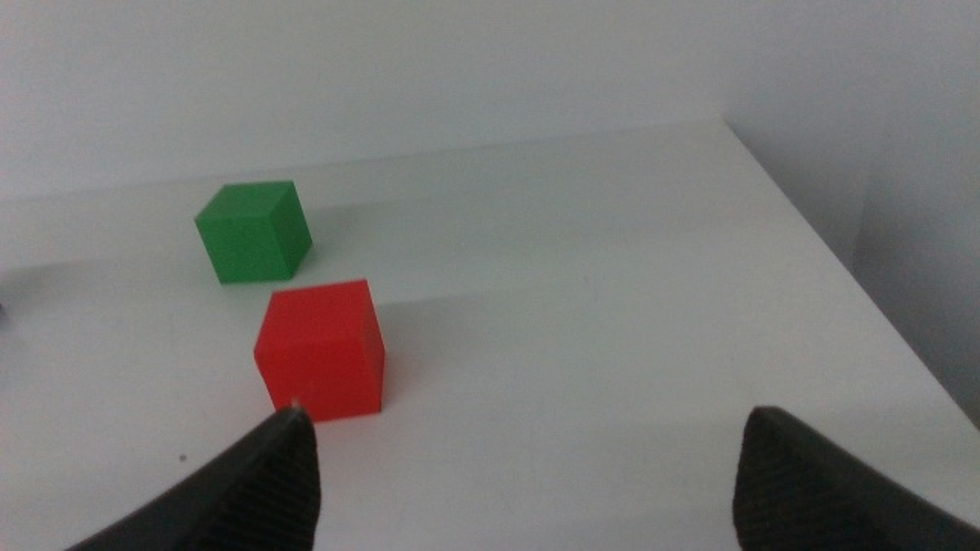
**Question:** Give the straight-line distance between the green cube seen at column 251, row 231 and the tool tip.
**Answer:** About 37.1 centimeters

**Question:** To center the gripper on the red cube seen at column 320, row 351, go left or right?
**Answer:** Left

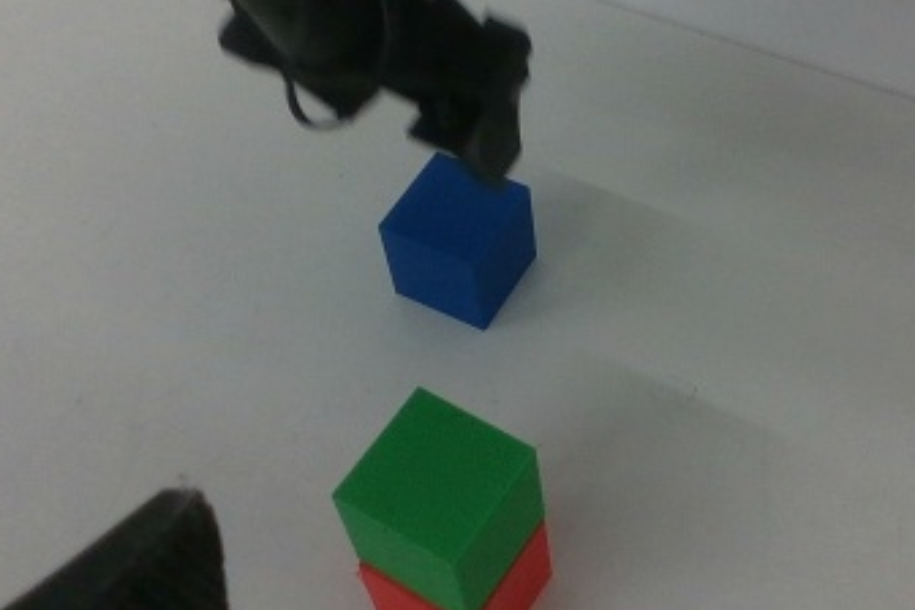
**Question:** Give the straight-line distance between the green cube seen at column 442, row 483 and the tool tip.
**Answer:** About 29.4 centimeters

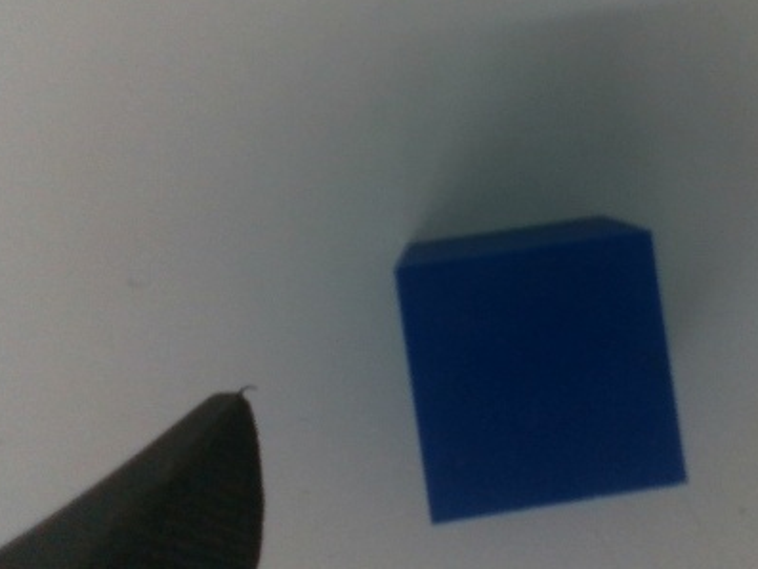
**Question:** Give the straight-line distance between the blue cube and the tool tip.
**Answer:** About 3.8 centimeters

